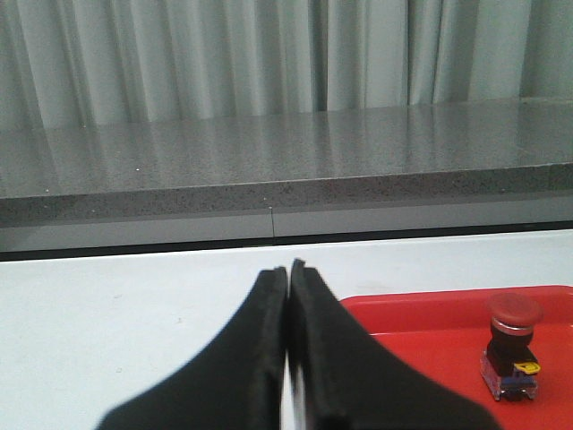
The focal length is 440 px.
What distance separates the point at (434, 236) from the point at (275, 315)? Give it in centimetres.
I'd say 59.8 cm.

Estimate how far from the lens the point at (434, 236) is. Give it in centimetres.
Somewhere near 65.0 cm.

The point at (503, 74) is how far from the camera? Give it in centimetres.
Roughly 111.3 cm from the viewpoint.

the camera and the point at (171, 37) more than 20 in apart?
yep

